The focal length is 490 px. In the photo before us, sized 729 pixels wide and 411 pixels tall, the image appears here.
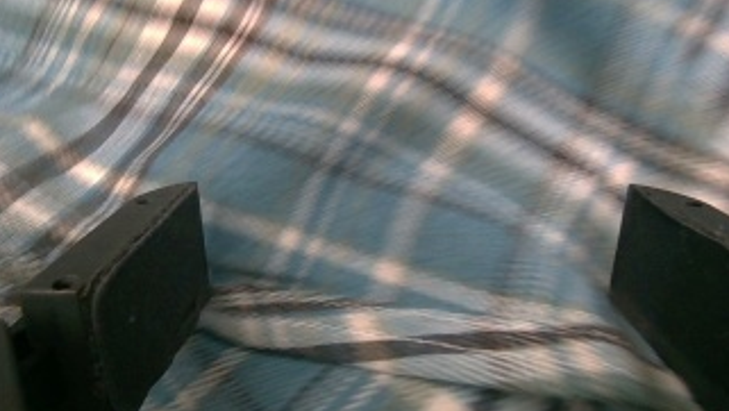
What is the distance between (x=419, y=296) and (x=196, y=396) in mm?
54

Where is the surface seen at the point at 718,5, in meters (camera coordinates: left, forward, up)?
(-0.098, 0.132, 0.055)

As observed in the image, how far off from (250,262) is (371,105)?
0.050 metres

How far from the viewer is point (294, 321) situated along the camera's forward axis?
11.4cm

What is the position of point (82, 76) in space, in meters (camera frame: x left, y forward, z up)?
(0.082, 0.141, 0.038)

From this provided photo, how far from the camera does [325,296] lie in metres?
0.118

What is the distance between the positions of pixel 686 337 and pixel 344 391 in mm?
68

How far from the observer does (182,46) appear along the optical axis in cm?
13.8

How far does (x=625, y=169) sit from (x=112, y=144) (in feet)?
0.441

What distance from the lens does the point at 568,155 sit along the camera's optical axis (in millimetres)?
124

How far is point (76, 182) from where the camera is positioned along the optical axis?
0.130m

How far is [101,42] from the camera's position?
0.142 metres

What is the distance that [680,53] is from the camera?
0.128m

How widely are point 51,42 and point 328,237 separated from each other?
0.340 ft

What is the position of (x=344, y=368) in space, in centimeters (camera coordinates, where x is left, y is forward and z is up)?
(0.5, 11.3, -3.7)

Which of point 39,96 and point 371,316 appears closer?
point 371,316

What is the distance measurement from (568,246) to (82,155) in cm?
12.8

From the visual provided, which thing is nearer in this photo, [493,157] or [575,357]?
[575,357]

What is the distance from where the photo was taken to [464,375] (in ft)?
0.358

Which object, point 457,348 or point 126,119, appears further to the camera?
point 126,119

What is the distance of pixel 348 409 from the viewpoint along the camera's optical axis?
0.110 m
